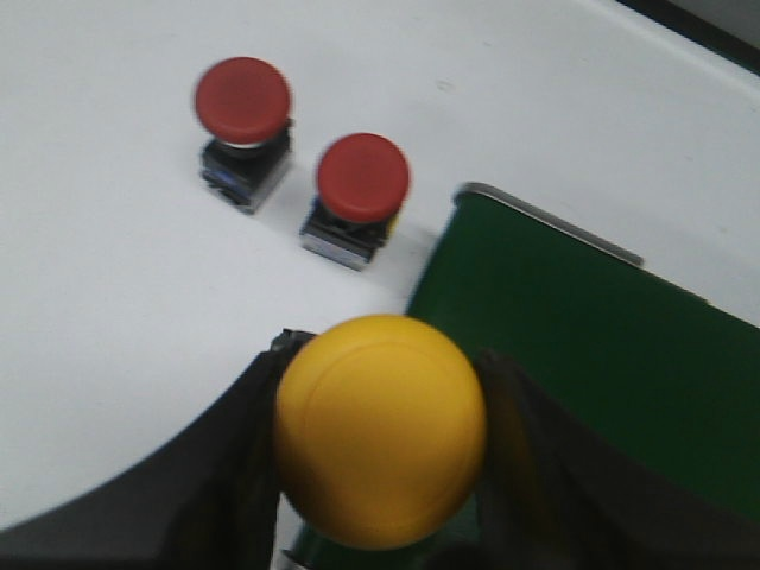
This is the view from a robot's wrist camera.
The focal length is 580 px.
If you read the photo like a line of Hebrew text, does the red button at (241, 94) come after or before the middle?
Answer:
After
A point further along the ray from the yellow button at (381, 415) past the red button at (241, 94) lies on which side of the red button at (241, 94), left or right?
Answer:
Left
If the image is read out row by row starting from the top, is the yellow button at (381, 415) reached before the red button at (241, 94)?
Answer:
No
